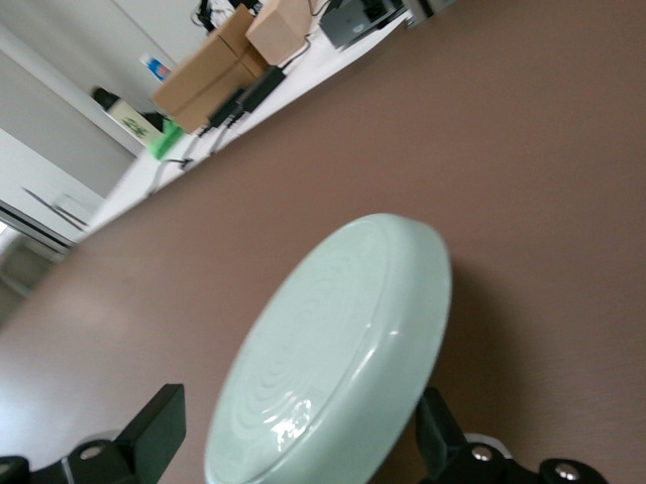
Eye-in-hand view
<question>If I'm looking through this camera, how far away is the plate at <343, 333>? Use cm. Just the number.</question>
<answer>16.1</answer>
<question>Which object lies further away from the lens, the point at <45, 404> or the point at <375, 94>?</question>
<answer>point at <45, 404></answer>
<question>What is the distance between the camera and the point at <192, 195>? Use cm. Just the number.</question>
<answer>64.8</answer>
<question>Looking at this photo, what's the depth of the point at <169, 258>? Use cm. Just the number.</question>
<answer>54.6</answer>
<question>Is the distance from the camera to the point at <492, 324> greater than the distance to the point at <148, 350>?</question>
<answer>nope</answer>
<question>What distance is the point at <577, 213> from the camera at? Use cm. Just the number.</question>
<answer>19.9</answer>
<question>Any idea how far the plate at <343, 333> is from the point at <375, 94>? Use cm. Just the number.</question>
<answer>33.5</answer>
